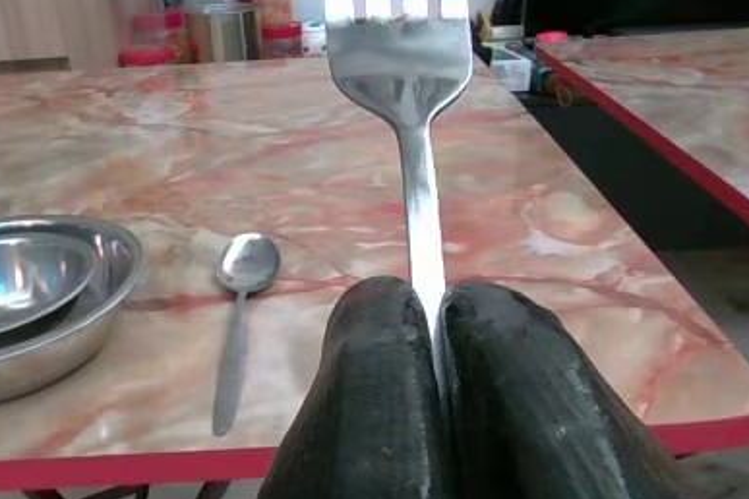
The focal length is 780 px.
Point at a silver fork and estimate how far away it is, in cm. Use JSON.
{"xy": [403, 66], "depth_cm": 12.9}
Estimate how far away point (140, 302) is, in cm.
48.0
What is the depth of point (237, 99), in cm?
93.4
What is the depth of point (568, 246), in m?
0.53
